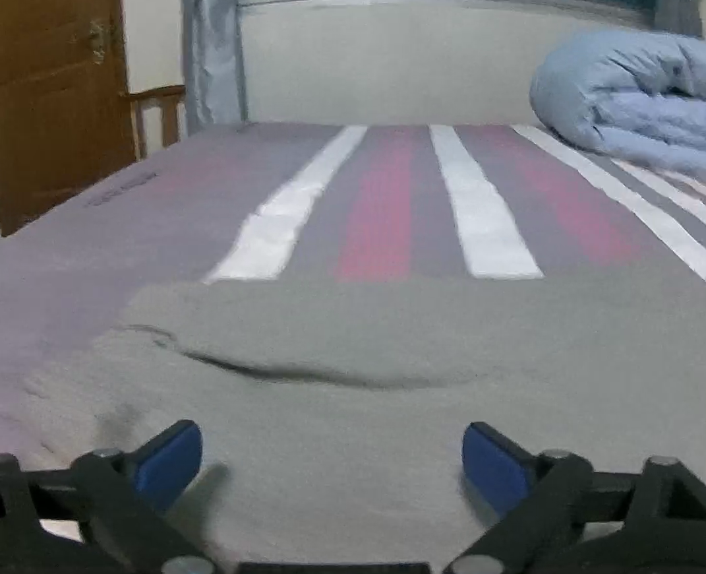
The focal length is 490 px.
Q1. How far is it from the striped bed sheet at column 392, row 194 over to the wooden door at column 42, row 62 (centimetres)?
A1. 177.8cm or so.

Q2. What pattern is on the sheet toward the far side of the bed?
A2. White and pink stripes

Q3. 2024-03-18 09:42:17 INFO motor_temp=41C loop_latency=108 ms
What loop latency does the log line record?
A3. 108 ms

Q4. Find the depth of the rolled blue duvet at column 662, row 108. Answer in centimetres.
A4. It's about 71.6cm away.

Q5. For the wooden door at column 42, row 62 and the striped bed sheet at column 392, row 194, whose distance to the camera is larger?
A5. The more distant is the wooden door.

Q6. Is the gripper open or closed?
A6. The gripper is open, with its two fingers wide apart.

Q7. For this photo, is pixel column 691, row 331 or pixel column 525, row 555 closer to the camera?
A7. Closer: pixel column 525, row 555

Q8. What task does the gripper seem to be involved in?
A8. It seems to be handling or straightening the bedding on a bed.

